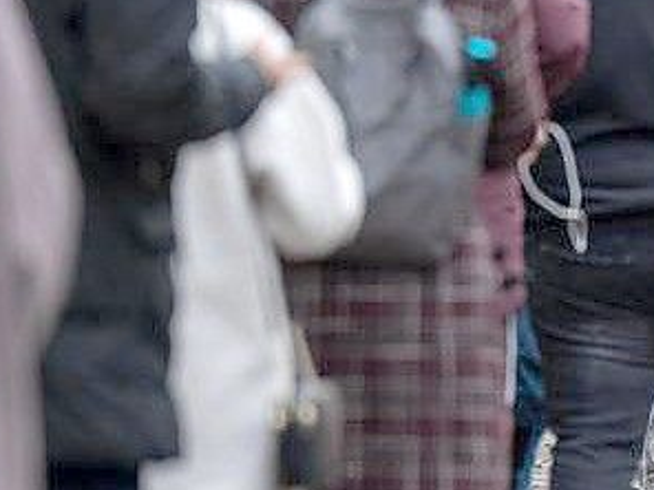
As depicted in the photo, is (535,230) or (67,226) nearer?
(67,226)

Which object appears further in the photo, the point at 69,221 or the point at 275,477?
the point at 275,477

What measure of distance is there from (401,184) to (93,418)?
1.41m

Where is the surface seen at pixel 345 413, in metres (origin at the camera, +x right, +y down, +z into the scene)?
(0.03, 0.24, 12.24)

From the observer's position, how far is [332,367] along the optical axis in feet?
40.0

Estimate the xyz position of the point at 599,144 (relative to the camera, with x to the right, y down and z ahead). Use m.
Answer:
(0.48, -0.18, 15.27)

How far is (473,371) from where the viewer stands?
40.5 feet

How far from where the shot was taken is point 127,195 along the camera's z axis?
36.1 ft

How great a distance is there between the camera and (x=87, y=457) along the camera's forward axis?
1082 centimetres

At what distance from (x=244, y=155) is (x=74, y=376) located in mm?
608

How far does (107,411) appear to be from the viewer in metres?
10.8

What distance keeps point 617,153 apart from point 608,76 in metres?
0.14

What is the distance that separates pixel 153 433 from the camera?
1086cm

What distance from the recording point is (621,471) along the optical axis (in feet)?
50.8

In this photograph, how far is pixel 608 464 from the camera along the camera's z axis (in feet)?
50.6

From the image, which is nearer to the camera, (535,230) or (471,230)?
(471,230)

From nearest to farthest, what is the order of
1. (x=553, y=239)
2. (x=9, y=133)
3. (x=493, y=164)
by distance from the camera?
(x=9, y=133), (x=493, y=164), (x=553, y=239)

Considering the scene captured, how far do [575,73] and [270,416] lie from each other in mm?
2594

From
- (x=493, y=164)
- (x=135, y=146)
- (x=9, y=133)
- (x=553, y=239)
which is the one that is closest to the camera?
(x=9, y=133)

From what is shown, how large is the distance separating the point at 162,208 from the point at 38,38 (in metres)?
0.34

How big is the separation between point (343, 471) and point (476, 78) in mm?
705

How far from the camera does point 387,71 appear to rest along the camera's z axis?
12171 mm

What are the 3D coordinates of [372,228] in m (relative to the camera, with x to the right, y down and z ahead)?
(0.06, -0.02, 12.13)
